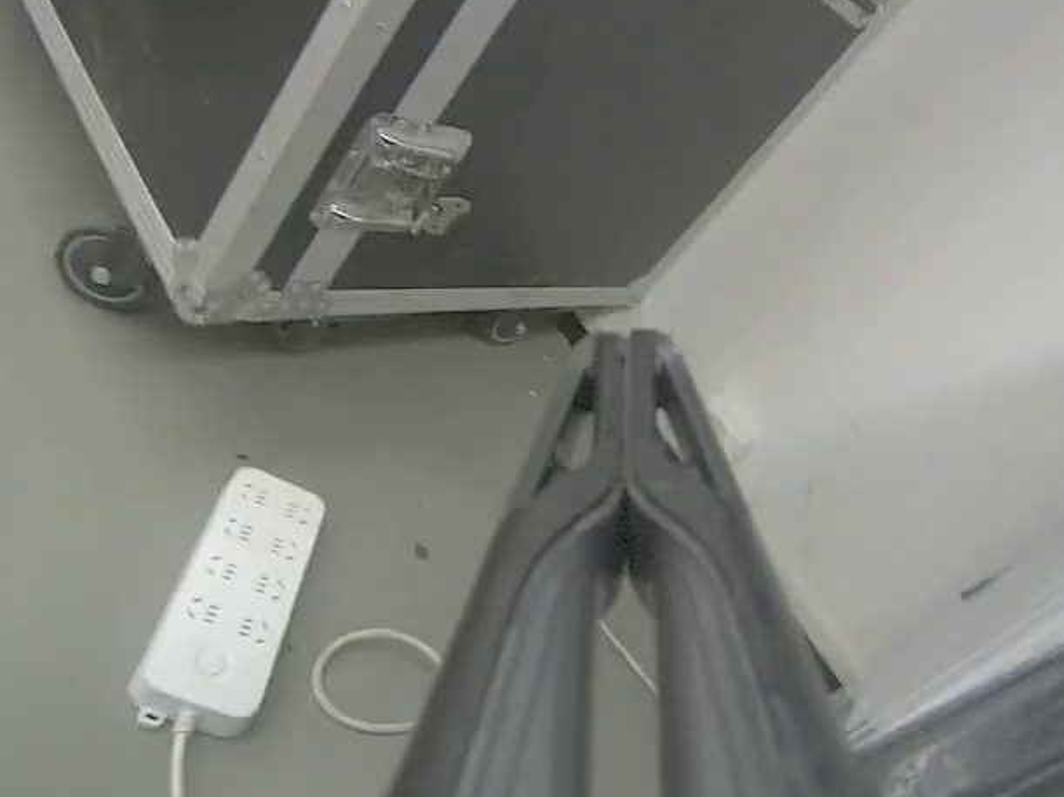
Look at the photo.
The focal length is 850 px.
### To group a napkin with the white power strip, which side of the photo, left or right, should it be placed on?
left

### Suppose the image is mirrored so that its left and right trade places. Is the white power strip then on the left or right side?
right

